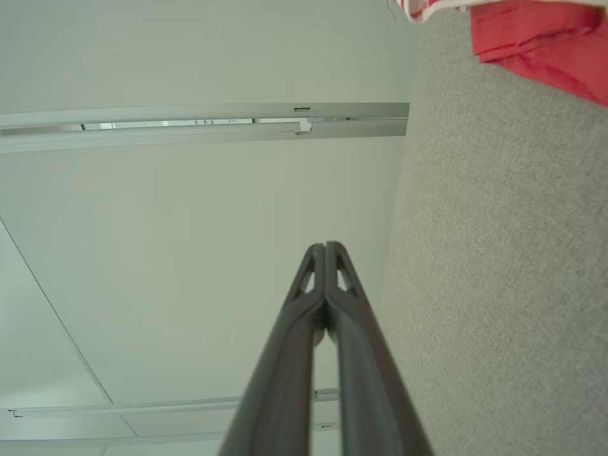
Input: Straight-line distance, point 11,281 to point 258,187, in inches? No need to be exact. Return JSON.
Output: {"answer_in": 28}
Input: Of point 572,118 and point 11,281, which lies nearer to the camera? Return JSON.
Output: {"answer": "point 572,118"}
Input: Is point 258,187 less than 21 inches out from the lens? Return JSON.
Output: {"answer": false}
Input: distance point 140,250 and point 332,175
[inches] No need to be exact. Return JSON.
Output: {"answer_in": 20}
